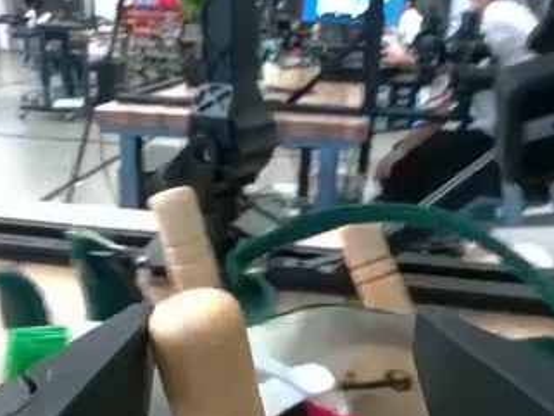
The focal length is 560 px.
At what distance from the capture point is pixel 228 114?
0.490m

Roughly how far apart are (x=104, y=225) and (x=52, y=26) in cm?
494.6

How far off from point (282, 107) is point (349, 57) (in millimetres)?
776

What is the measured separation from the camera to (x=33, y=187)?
10.920ft

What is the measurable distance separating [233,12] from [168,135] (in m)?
1.220

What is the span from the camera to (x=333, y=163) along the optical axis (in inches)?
70.65

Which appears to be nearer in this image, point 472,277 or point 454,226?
point 454,226

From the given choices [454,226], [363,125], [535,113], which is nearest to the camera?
[454,226]

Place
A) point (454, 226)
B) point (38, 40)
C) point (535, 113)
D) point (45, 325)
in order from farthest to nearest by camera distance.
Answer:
1. point (38, 40)
2. point (535, 113)
3. point (454, 226)
4. point (45, 325)

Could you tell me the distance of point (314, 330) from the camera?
8.24 inches

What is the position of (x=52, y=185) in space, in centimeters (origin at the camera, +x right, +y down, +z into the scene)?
(-139.0, -13.8, 339.0)

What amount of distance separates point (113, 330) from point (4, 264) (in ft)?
1.820

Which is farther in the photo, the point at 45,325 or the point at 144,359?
the point at 45,325

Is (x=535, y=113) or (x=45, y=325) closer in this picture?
(x=45, y=325)

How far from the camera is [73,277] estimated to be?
0.560m

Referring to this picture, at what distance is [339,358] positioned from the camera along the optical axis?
210 mm

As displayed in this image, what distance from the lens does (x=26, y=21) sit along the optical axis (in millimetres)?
5047

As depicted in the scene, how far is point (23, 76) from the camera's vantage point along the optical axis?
507.2cm

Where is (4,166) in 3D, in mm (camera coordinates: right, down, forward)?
(-1838, -279, 3670)

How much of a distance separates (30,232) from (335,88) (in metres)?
1.654

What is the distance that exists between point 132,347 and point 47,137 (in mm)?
4767

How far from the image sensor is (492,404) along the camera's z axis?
3.31 inches

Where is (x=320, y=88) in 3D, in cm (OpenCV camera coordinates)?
(15.6, -44.0, 212.7)
